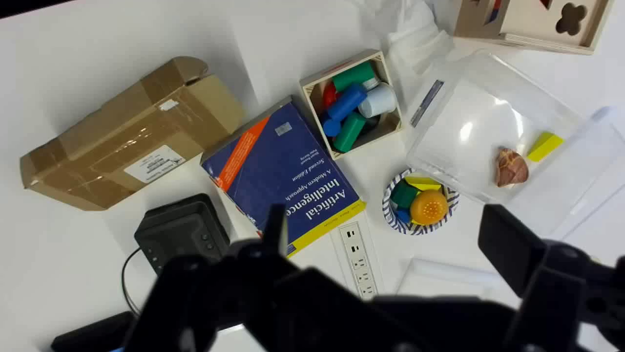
Q1. What distance is the yellow block seen at <545, 146> from the camera at?
A1. 27.0 inches

Q2. Which is more close to camera, the green block seen at <404, 194> or the surface at <163, 275>?
A2. the surface at <163, 275>

Q3. The surface at <186, 161> — depth?
A3. 22.8 inches

Q4. Checking: how far is the surface at <396, 293> from my camera right now?
A4. 31.5 inches

Q5. The surface at <320, 184> is less than 50 inches from camera, true?
A5. yes

Q6. What's the z-distance of the surface at <404, 31> from the camera?
A6. 22.3 inches

Q7. For this image, determine the depth of the surface at <225, 128>.
A7. 21.7 inches

Q8. Depth to the surface at <391, 204>, please.
A8. 26.9 inches

